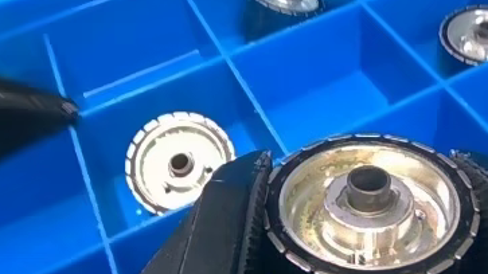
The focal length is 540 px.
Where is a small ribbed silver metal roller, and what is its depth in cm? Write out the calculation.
Pixel: (371, 215)
Edge pixels: (269, 249), (468, 249)
Apparent span = 468 - 269 = 199 px
Real span ≈ 2.9 cm
Distance = focal length * real span / apparent span = 540 * 2.9 / 199 = 7.9 cm
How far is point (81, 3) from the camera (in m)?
0.18
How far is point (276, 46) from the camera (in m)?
0.18
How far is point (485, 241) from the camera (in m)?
0.08
